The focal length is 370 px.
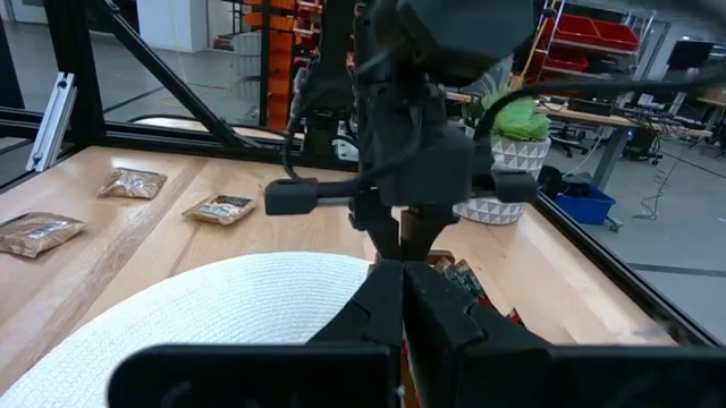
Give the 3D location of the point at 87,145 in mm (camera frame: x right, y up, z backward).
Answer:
(-432, 93, -561)

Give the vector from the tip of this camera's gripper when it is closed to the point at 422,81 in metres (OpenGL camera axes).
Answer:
(0.022, 0.089, -0.099)

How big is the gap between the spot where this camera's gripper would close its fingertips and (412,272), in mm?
18

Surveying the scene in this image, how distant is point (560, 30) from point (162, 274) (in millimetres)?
4124

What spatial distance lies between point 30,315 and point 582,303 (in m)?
0.51

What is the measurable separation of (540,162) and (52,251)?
572 millimetres

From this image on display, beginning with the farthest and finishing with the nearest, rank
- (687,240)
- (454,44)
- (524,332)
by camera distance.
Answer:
(687,240), (454,44), (524,332)

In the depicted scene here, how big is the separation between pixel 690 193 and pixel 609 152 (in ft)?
5.39

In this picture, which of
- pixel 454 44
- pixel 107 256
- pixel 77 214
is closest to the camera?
pixel 454 44

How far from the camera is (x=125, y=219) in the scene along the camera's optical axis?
406 millimetres

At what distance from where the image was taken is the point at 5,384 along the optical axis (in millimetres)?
230

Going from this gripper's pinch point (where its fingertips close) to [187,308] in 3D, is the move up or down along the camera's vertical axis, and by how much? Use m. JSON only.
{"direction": "down", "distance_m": 0.068}

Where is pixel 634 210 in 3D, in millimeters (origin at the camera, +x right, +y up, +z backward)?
(2186, -39, -2934)

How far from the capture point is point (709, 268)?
7.422 ft

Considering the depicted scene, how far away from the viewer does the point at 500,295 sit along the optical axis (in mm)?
387

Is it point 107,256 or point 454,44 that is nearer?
point 454,44

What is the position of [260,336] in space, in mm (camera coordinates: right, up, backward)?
(-84, -104, -290)

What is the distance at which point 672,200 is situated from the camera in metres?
3.28

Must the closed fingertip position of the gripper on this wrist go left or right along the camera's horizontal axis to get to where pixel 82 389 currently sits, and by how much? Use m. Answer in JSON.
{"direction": "left", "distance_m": 0.192}

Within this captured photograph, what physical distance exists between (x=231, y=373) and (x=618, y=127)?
10.333 feet

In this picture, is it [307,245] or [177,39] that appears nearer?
[307,245]

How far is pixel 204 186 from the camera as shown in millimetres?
502

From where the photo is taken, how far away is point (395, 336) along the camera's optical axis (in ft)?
0.20

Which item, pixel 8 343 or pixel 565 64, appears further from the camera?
pixel 565 64

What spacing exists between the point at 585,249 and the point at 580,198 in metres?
2.32

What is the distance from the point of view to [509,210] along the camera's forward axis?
1.708 feet

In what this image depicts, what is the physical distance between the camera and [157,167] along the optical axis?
53.2cm
